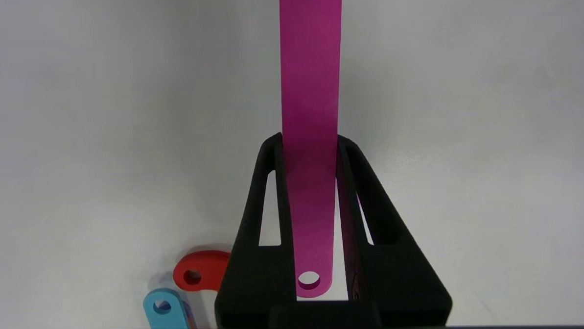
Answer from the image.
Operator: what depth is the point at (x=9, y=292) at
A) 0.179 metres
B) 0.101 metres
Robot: A) 0.179 metres
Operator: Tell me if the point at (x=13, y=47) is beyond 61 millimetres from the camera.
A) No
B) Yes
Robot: B) Yes
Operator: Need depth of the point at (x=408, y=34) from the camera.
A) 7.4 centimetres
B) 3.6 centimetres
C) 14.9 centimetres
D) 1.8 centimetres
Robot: C) 14.9 centimetres
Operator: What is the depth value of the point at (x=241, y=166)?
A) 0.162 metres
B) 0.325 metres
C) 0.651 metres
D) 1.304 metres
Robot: A) 0.162 metres
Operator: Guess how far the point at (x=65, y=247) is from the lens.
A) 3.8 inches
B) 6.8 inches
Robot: B) 6.8 inches
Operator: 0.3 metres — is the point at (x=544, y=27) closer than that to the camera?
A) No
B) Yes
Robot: B) Yes
